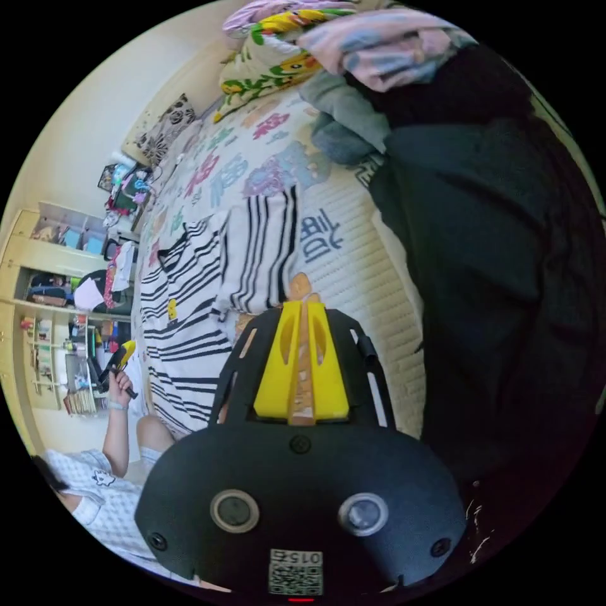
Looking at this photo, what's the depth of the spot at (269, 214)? 30.1 cm
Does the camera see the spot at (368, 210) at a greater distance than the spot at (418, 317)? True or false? True
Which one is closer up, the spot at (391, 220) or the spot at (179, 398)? The spot at (391, 220)
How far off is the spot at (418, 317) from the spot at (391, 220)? 11.5 cm
